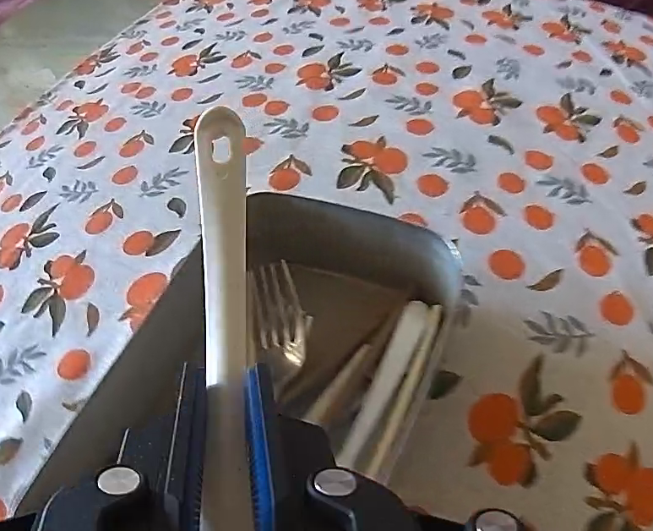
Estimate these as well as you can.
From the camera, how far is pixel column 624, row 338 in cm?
24.7 cm
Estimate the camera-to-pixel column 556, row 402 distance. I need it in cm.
23.2 cm
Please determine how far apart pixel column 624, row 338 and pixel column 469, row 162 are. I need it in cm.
15.7 cm
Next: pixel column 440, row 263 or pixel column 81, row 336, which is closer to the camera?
pixel column 440, row 263
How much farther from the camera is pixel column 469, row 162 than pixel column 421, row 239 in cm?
10.4 cm
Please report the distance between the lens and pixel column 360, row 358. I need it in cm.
25.4 cm
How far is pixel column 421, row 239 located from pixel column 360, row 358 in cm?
6.5 cm
